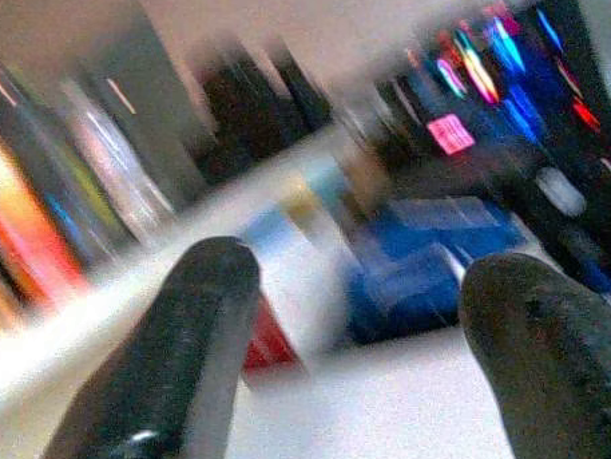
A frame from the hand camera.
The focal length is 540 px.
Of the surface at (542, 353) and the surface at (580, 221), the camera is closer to the surface at (542, 353).
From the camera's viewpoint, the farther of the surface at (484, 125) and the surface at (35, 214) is the surface at (484, 125).
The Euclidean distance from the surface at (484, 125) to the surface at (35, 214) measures 96.2 centimeters.
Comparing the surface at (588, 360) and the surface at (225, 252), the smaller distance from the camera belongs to the surface at (588, 360).
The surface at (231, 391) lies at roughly 7.5 centimeters from the camera.
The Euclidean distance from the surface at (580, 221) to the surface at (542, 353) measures 97.6 centimeters.
